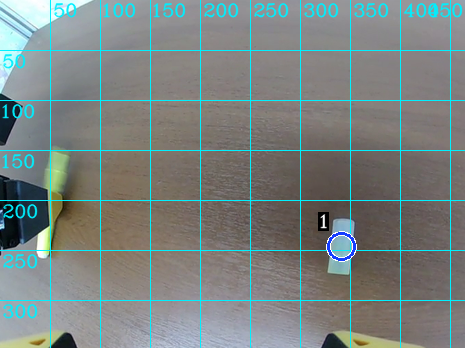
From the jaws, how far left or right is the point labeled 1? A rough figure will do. Looks like 0.09 m right.
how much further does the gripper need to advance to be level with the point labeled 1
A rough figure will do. That'd be 0.09 m.
